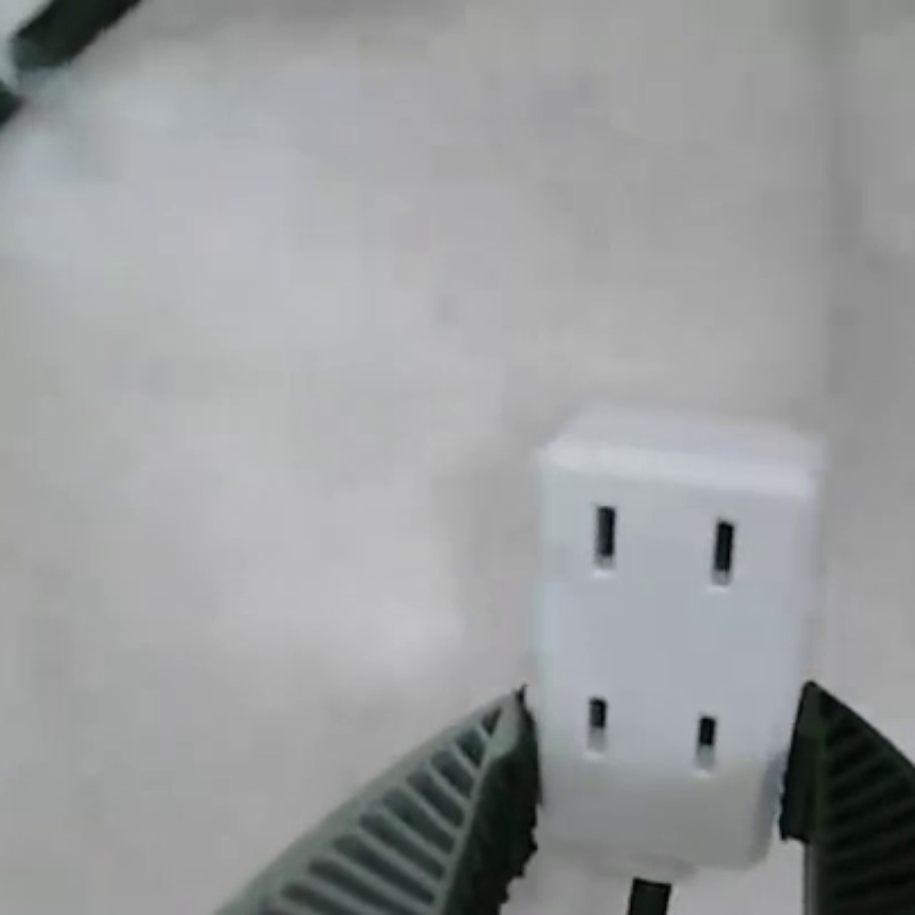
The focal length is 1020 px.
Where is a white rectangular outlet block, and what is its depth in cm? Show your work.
Location: (681, 586)
Edge pixels: (532, 635), (809, 656)
Apparent size = √((809 - 532)² + (656 - 635)²) = 278 px
True size ≈ 2.9 cm
Distance = focal length × true size / apparent size = 1020 × 2.9 / 278 = 10.6 cm
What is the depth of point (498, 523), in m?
0.113
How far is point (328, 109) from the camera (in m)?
0.097
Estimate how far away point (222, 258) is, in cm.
10.3
